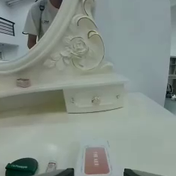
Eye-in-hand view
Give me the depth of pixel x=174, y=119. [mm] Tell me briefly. The estimated depth of pixel x=174, y=119 from the camera is 227 mm.
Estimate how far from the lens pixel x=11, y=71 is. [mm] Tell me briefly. Measured from the camera, pixel x=11, y=71 is 388 mm away.
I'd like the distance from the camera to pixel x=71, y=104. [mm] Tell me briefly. Relative to the camera, pixel x=71, y=104 sits at a depth of 318 mm.
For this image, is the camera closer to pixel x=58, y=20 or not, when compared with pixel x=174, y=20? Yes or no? yes
